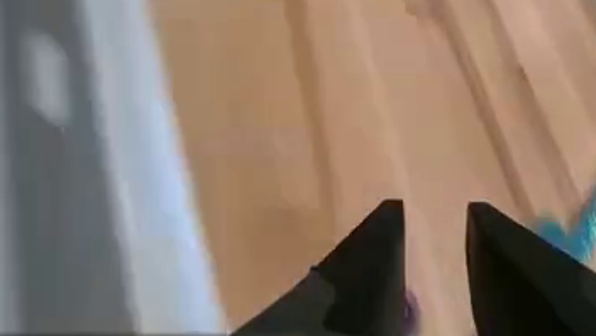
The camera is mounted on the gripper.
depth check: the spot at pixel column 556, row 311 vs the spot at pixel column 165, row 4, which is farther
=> the spot at pixel column 165, row 4
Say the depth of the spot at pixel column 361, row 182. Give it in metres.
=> 0.273 m
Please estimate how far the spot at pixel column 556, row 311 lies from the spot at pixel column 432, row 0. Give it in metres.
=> 0.344 m
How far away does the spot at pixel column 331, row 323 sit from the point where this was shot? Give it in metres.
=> 0.062 m
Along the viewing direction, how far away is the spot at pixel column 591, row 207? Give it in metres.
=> 0.319 m
